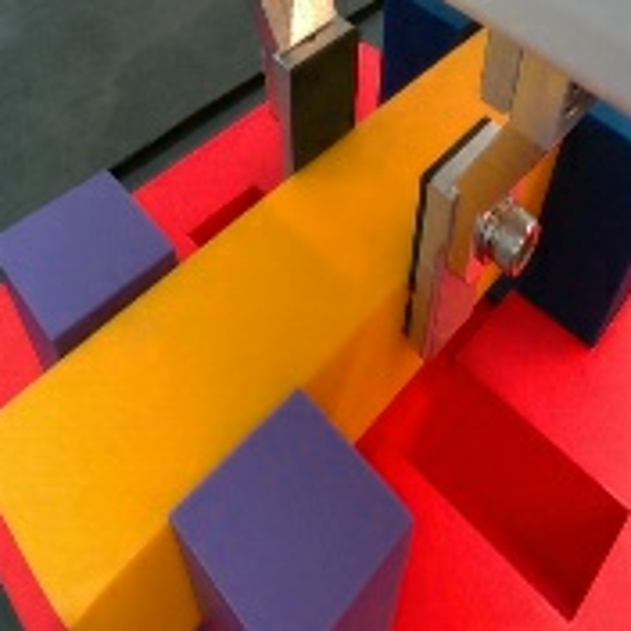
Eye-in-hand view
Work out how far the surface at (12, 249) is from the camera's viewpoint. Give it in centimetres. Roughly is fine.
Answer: 13
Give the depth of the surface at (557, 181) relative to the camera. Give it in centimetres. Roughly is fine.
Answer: 17
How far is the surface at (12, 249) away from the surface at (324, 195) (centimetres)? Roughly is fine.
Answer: 7
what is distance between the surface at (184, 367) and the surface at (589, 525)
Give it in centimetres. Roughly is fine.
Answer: 13
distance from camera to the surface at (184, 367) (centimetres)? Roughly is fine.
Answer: 11
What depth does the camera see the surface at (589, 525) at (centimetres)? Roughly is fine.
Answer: 16
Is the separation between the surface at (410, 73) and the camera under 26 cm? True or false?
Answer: true
